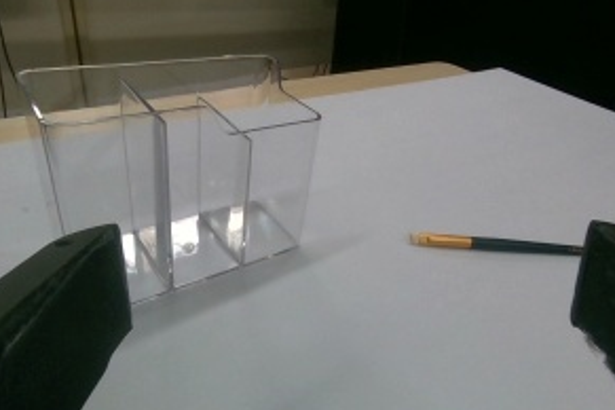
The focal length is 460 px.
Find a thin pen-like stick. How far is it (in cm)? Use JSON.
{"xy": [421, 237], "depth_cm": 30.0}
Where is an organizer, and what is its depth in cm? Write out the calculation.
Pixel: (180, 138)
Opposite edges: (53, 194), (320, 119)
Span in pixels = √((320 − 53)² + (194 − 119)²) = 277 px
True span ≈ 12.5 cm
Depth = focal length × true span ÷ span in pixels = 460 × 12.5 ÷ 277 = 20.8 cm
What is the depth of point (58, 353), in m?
0.07
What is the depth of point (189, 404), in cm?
19.0
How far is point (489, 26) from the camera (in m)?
1.42
